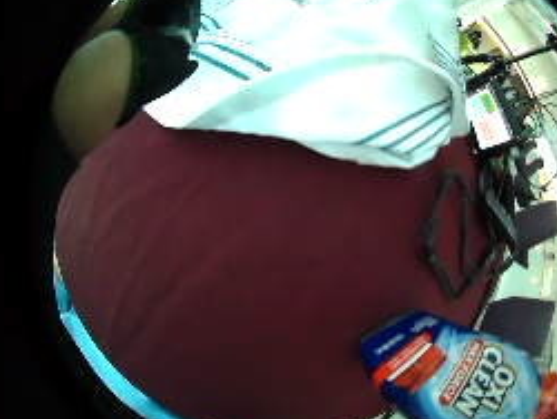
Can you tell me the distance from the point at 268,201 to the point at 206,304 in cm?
8.3

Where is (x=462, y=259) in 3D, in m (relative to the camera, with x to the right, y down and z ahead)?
(0.222, 0.068, 0.139)

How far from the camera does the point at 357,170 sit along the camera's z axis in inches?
5.14

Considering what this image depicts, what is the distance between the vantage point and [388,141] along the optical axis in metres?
0.101

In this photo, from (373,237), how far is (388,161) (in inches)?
2.36

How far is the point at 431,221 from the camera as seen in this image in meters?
0.129

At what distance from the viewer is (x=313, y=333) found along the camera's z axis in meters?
0.114

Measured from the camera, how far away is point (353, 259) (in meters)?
0.123

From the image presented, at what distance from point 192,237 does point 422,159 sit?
0.188 metres

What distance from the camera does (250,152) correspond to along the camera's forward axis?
0.403 feet

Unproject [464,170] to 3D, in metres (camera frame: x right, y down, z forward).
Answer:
(0.258, -0.055, 0.158)

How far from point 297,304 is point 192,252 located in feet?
0.255

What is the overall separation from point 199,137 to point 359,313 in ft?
0.589

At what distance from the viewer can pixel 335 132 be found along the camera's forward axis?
0.334 feet

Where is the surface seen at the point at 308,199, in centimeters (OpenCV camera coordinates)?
(2.1, -0.7, 12.4)

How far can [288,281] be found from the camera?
4.59 inches

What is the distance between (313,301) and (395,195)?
0.362ft

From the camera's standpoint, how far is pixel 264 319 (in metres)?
0.112
